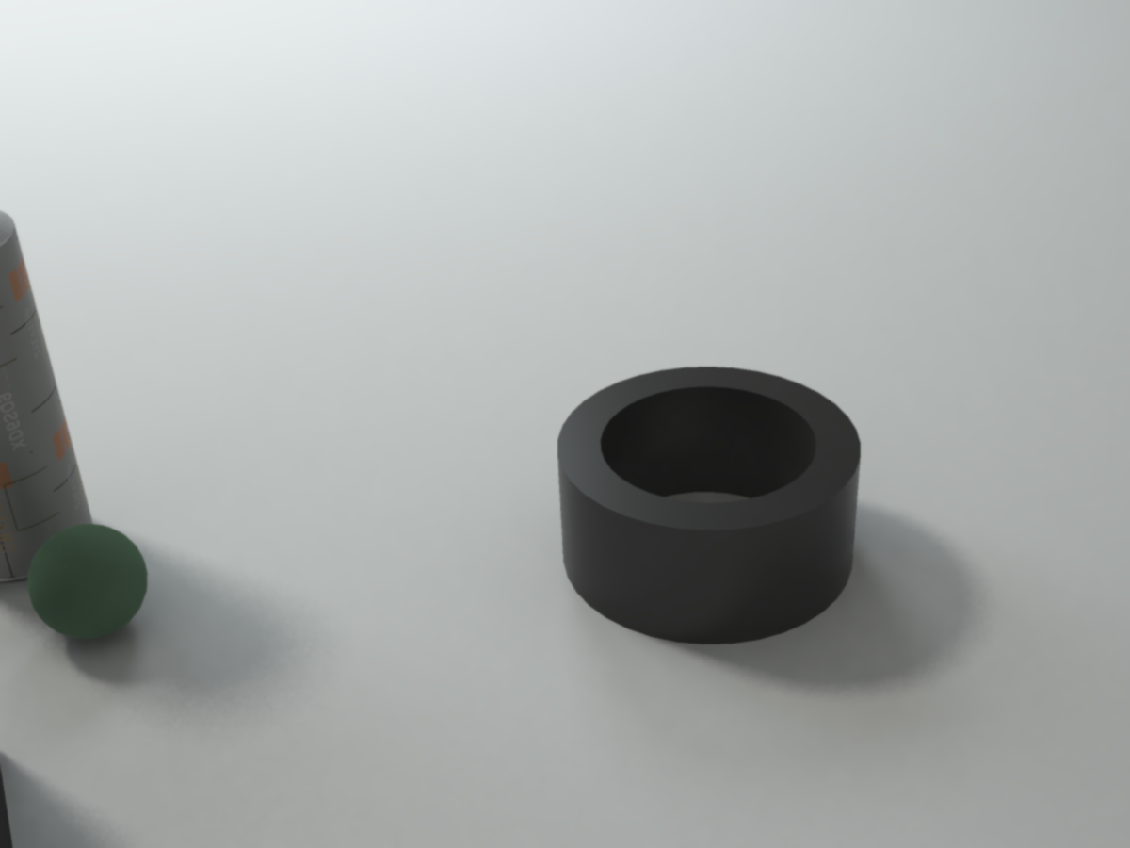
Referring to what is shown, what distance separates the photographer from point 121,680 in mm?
495

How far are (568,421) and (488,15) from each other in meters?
0.69

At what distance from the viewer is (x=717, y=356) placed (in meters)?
0.67

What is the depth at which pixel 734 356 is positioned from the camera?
0.67 m

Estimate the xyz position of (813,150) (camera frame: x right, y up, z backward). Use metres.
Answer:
(0.148, 0.163, -0.873)

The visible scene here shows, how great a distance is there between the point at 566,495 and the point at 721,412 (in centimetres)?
8.0

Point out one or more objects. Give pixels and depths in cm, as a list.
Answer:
- ball (88, 580): 49.1 cm

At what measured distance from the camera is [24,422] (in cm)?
51.4

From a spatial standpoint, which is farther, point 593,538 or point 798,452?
point 798,452

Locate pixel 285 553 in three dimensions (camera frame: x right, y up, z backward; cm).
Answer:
(-10.5, -4.9, -55.2)

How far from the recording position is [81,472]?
0.61 m

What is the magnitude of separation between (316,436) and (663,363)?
0.16 meters

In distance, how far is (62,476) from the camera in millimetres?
537

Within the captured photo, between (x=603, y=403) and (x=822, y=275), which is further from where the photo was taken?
(x=822, y=275)

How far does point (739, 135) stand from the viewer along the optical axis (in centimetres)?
89.9

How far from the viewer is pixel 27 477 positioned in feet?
1.72

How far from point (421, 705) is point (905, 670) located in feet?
0.52

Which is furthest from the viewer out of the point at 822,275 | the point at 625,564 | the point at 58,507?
the point at 822,275
